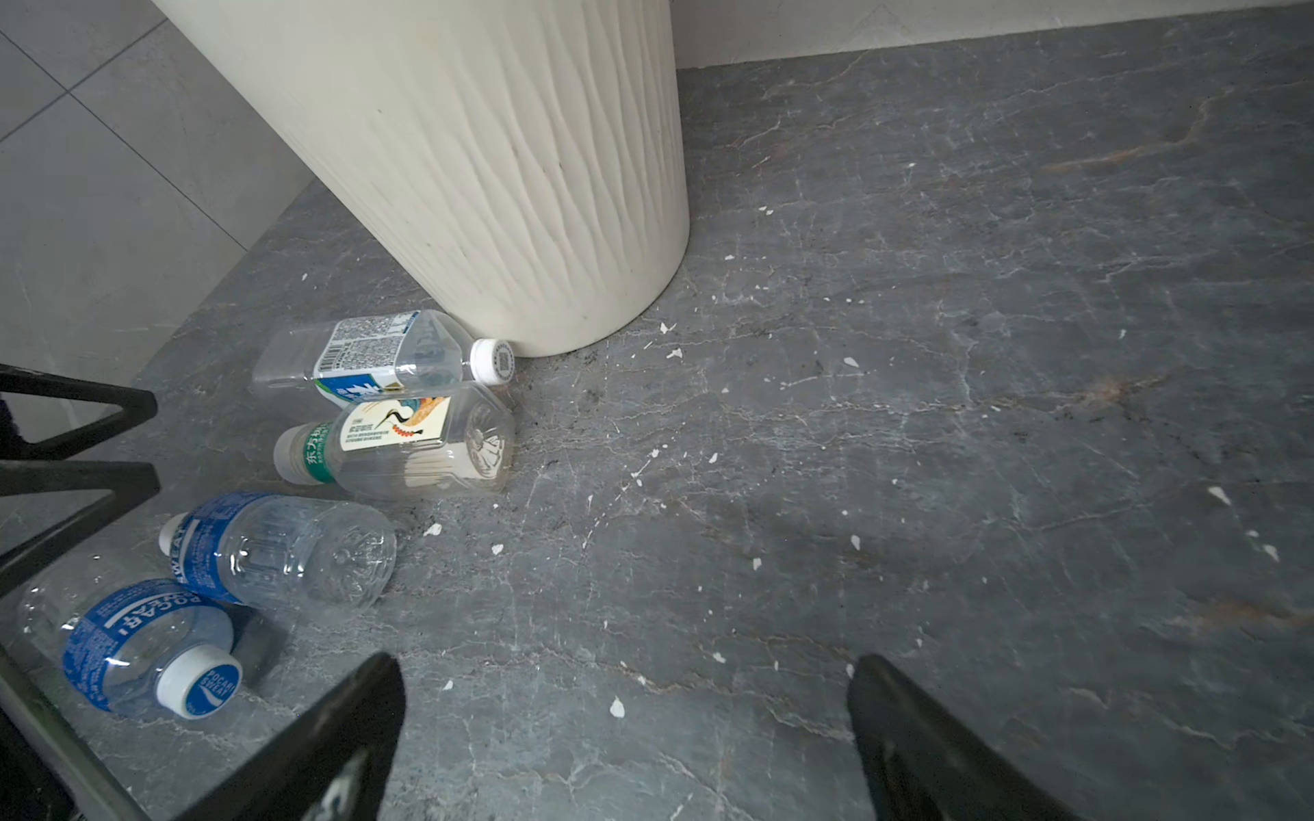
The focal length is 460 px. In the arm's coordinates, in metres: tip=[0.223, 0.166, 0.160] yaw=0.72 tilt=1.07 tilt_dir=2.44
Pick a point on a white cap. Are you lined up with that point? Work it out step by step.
White cap: pixel (198, 682)
Where the gripper would land if lowered vertically: (707, 703)
Gap right in the picture ≈ -0.272 m
Gap up in the picture ≈ 0.013 m
Picture right, in the arm's axes = (cos(yaw), sin(yaw)) = (cos(0.72), sin(0.72)) = (0.752, 0.659)
Picture up, in the arm's axes = (-sin(yaw), cos(yaw)) = (-0.659, 0.752)
Move = gap right * picture right + gap up * picture up = -0.272 * (0.752, 0.659) + 0.013 * (-0.659, 0.752) = (-0.213, -0.169) m
New position = tip + move = (0.223, 0.166) + (-0.213, -0.169) = (0.010, -0.003) m
Length of the move = sqrt((-0.213)^2 + (-0.169)^2) = 0.272 m
Lined up (within 0.02 m)? 0.272 >= 0.02, so no
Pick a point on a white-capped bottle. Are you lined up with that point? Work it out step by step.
White-capped bottle: pixel (326, 366)
Where the gripper would land if lowered vertically: (707, 703)
Gap right in the picture ≈ -0.234 m
Gap up in the picture ≈ 0.191 m
Picture right, in the arm's axes = (cos(yaw), sin(yaw)) = (cos(0.72), sin(0.72)) = (0.752, 0.659)
Picture up, in the arm's axes = (-sin(yaw), cos(yaw)) = (-0.659, 0.752)
Move = gap right * picture right + gap up * picture up = -0.234 * (0.752, 0.659) + 0.191 * (-0.659, 0.752) = (-0.302, -0.011) m
New position = tip + move = (0.223, 0.166) + (-0.302, -0.011) = (-0.079, 0.155) m
Length of the move = sqrt((-0.302)^2 + (-0.011)^2) = 0.302 m
Lined up (within 0.02 m)? 0.302 >= 0.02, so no
